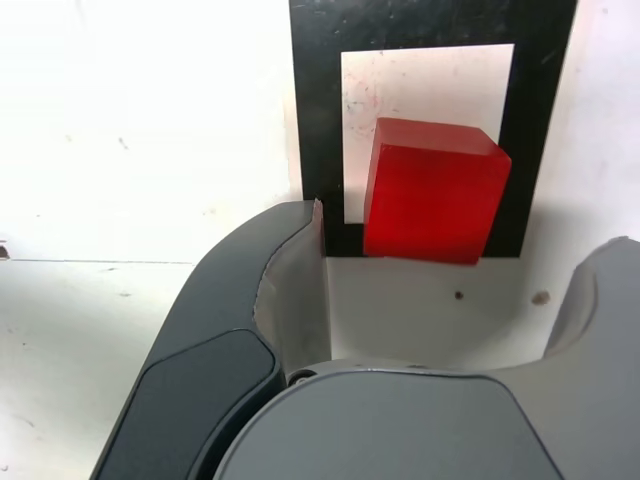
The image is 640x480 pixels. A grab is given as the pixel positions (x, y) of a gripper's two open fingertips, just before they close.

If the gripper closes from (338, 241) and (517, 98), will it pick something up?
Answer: Yes

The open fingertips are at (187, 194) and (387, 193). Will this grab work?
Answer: No

